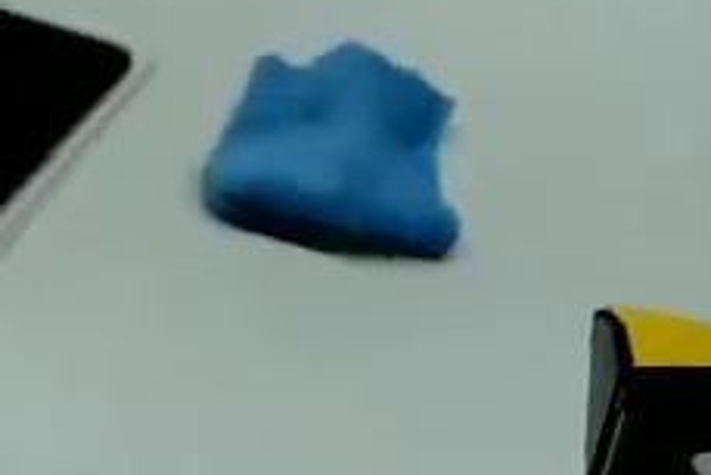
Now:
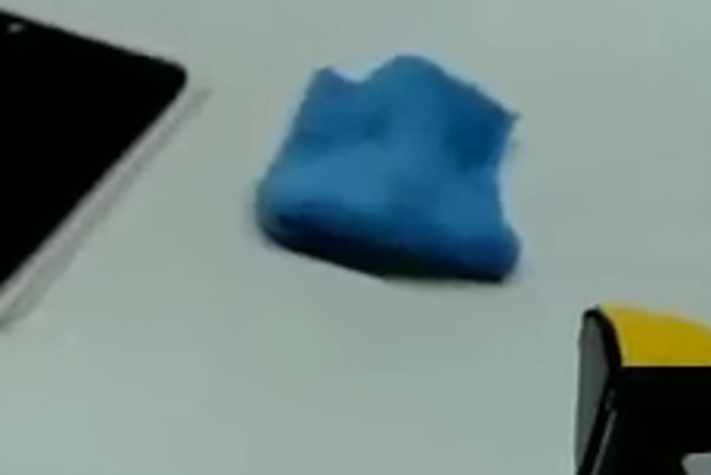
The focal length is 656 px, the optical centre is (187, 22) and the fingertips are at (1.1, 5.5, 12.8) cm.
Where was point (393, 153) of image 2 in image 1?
[336, 135]
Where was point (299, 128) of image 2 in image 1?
[243, 111]
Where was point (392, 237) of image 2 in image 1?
[338, 216]
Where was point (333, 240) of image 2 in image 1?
[280, 218]
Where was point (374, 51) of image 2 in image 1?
[318, 37]
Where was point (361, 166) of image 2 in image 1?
[305, 147]
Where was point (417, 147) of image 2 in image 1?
[360, 130]
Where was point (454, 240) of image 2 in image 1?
[398, 219]
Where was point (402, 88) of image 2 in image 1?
[345, 74]
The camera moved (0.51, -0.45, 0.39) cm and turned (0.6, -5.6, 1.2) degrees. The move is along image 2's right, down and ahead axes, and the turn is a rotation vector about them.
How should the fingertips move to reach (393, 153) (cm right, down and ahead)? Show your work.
In image 1: (336, 135)
Lens distortion: too large to triangulate
Depth ≈ 22.9 cm
Right of the camera ≈ 7.5 cm
Down from the camera ≈ 4.8 cm
Offset = (right, down, depth) - fingertips = (7.5, 4.8, 22.9) - (1.1, 5.5, 12.8) = (6.4, -0.7, 10.1) cm
Is that point where the fingertips would close? no
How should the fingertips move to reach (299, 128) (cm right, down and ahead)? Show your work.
In image 1: (243, 111)
Lens distortion: too large to triangulate
Depth ≈ 26.6 cm
Right of the camera = (x - centre x) × depth / focal length = (299 - 187) × 26.6 / 656 = 4.5 cm
Down from the camera = (y - centre y) × depth / focal length = (128 - 22) × 26.6 / 656 = 4.3 cm
Offset = (right, down, depth) - fingertips = (4.5, 4.3, 26.6) - (1.1, 5.5, 12.8) = (3.4, -1.2, 13.8) cm
Is that point where the fingertips would close? no
